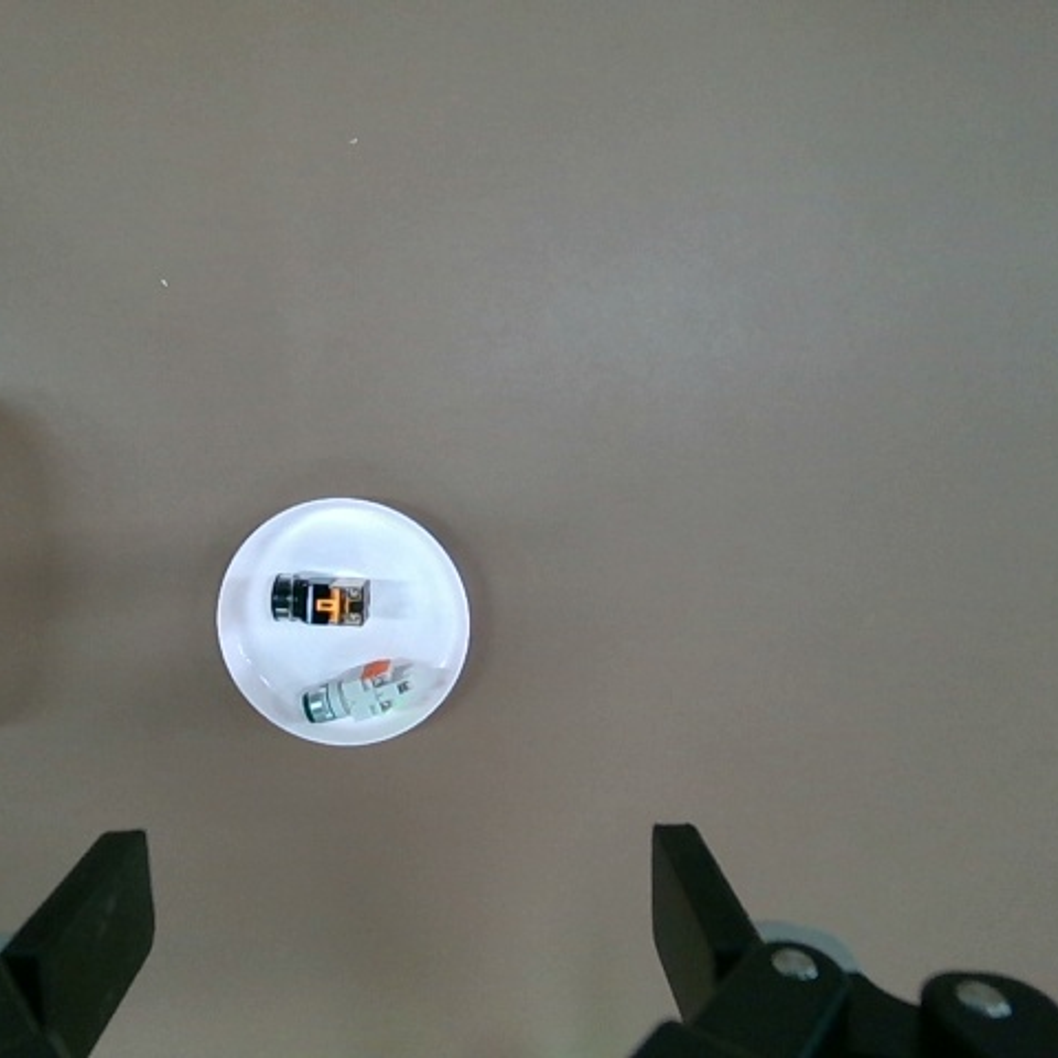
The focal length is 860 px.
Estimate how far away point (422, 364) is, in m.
0.610
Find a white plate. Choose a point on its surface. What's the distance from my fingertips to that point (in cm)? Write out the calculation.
Where the fingertips would meet: at (400, 843), depth ≈ 16.4 cm
White plate: at (342, 538), depth ≈ 62.4 cm
Ahead = object depth - fingertip depth = 62.4 - 16.4 = 46.0 cm
Right of the fingertips ≈ -7.2 cm
Down from the fingertips ≈ -5.5 cm
Total distance = sqrt(ahead^2 + right^2 + down^2) = sqrt(46.0^2 + (-7.2)^2 + (-5.5)^2) = 46.9 cm
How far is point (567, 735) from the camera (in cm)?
64.2
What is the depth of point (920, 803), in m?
0.635
